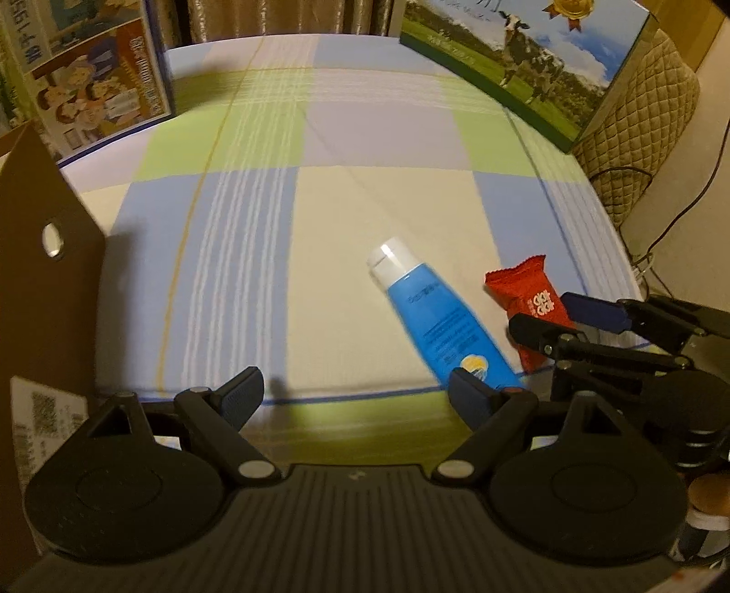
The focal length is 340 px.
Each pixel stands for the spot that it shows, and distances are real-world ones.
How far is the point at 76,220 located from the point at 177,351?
0.367 feet

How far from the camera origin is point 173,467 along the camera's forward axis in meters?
0.055

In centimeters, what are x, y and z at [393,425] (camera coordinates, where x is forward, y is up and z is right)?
(17.7, -7.5, 2.1)

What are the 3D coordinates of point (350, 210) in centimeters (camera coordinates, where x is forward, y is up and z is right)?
(23.8, 5.6, -0.5)

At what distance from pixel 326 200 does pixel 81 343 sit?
0.639 ft

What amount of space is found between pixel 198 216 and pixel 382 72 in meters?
0.270

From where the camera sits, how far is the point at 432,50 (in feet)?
1.160

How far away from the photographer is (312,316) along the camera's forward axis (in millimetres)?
201

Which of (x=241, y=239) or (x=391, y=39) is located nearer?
(x=241, y=239)

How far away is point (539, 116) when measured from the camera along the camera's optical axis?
30.5 centimetres

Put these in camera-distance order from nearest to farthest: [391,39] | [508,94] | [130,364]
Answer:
[130,364] → [508,94] → [391,39]

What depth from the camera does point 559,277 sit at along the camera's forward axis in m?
0.233

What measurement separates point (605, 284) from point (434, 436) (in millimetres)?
200

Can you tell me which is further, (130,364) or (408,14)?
(408,14)

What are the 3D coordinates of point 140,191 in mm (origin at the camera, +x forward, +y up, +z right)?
(229, 80, -176)

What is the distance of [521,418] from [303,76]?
14.68 inches

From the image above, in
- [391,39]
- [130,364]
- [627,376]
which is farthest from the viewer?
[391,39]

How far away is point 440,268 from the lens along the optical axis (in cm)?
22.4

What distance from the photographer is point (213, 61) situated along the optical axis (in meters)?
0.327

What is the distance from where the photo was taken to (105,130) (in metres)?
0.237

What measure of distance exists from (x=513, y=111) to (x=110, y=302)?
435mm

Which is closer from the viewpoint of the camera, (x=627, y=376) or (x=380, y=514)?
(x=380, y=514)

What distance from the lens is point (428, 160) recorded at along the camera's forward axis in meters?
0.271
